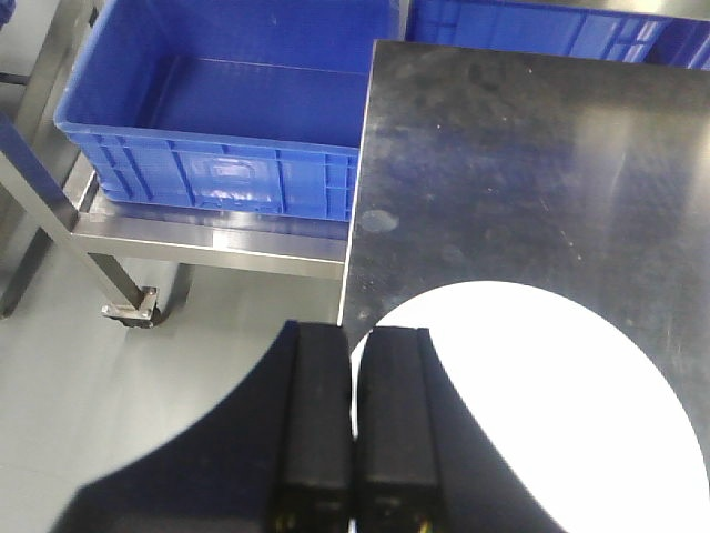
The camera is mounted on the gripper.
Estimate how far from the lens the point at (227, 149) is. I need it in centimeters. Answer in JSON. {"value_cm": 69.2}
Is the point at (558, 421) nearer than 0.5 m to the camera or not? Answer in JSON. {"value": true}
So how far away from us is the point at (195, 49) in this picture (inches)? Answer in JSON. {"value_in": 38.2}
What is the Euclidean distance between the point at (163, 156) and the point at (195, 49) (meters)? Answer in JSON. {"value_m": 0.332}
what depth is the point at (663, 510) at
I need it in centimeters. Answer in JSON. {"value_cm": 27.1}
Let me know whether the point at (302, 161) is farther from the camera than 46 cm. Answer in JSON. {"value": true}
